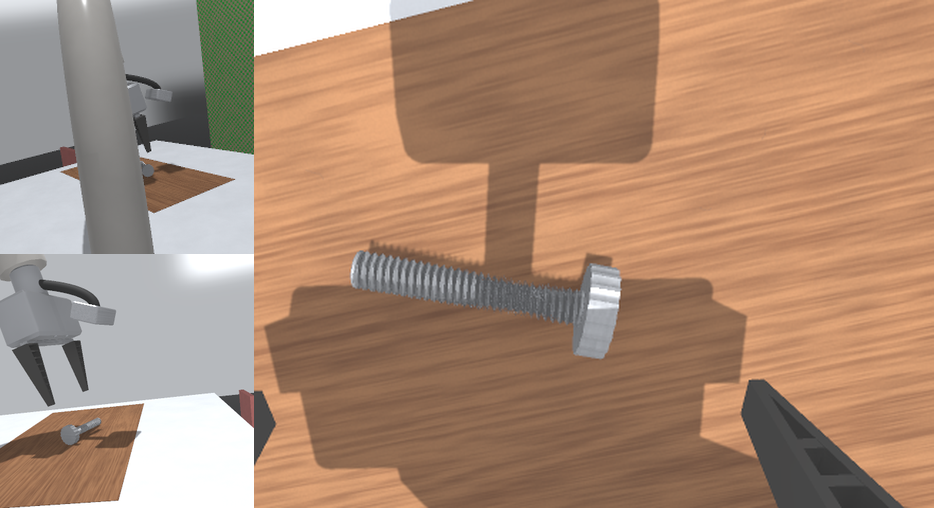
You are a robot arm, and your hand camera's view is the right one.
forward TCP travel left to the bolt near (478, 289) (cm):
4.8
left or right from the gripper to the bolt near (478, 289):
left
